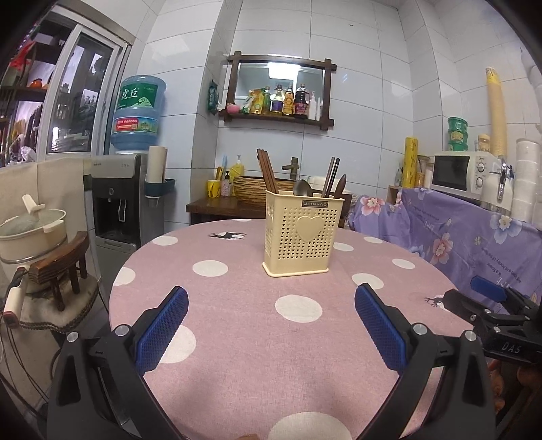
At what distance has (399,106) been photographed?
1.190 m

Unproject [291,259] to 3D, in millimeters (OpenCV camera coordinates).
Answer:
(37, 61, 386)

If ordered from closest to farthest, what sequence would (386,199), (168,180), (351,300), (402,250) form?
(351,300), (402,250), (168,180), (386,199)

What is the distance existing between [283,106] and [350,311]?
4.184 ft

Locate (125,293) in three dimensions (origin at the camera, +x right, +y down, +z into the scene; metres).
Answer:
(-0.233, 0.106, 0.260)

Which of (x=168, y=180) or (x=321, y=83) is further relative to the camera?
(x=321, y=83)

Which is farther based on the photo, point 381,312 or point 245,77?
point 245,77

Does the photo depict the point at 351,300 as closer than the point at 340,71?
Yes

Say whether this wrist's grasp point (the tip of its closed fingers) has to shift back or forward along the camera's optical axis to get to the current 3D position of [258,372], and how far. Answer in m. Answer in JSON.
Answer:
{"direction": "forward", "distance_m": 0.046}

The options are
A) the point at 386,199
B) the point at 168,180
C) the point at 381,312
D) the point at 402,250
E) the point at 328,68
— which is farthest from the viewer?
the point at 386,199

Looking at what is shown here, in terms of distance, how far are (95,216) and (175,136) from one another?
0.596m

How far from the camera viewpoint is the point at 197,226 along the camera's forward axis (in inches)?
25.49

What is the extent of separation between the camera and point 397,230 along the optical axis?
936 millimetres

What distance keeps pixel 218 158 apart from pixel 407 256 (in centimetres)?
126.8

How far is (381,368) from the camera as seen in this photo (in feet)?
0.573

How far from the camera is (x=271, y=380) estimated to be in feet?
0.547

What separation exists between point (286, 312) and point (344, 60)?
5.577ft

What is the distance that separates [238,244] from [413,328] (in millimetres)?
485

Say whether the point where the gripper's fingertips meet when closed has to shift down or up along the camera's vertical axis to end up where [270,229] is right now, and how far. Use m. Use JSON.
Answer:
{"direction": "up", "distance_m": 0.030}

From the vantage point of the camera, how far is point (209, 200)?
114.0 cm

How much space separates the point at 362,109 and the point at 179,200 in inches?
53.97

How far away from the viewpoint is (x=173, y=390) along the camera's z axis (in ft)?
0.439

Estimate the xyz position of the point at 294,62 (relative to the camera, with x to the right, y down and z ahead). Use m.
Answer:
(0.160, -1.155, 1.116)

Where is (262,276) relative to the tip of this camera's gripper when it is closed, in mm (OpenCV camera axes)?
(-17, 58, 253)

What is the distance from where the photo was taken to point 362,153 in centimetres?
131.8

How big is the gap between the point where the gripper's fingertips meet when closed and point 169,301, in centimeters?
6.6

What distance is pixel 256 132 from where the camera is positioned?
1.306 m
